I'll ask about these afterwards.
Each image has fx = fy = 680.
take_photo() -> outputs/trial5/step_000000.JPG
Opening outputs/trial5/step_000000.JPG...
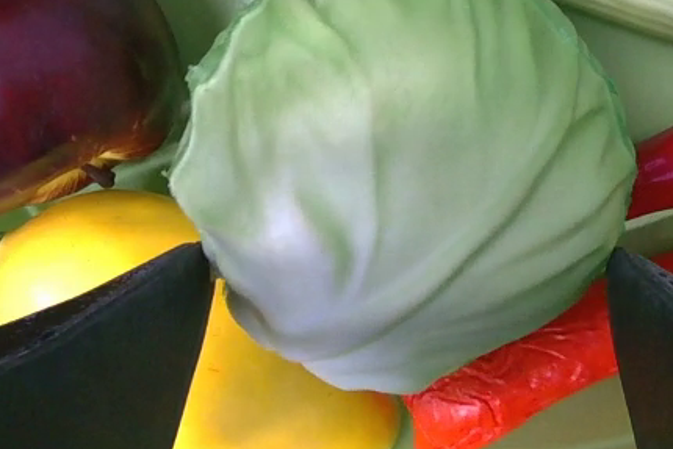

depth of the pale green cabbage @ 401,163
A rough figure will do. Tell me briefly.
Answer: It's about 4 in away.
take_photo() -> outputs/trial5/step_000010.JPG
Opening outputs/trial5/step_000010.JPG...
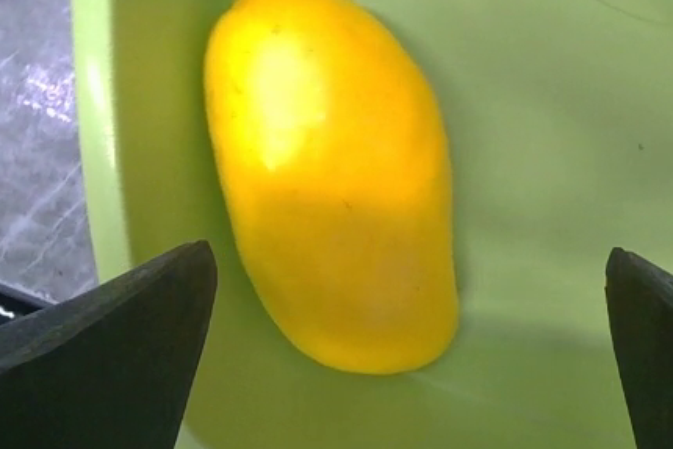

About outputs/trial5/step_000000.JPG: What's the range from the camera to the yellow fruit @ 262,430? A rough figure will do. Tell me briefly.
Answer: It's about 7 in away.
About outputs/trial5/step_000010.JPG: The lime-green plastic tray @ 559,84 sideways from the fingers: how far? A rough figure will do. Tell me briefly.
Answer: 2 in to the right.
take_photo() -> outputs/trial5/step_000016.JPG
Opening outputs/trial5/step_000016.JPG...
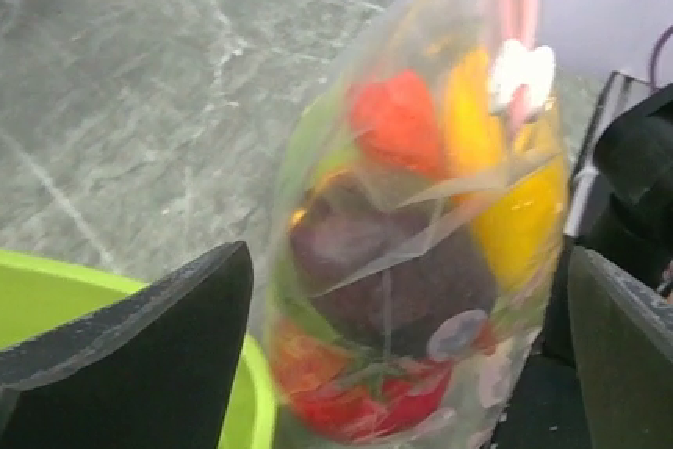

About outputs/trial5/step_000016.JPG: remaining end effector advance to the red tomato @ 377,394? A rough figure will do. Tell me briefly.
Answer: 1 in from the fingertips.
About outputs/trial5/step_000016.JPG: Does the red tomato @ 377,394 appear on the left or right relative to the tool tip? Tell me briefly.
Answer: Looks like left.
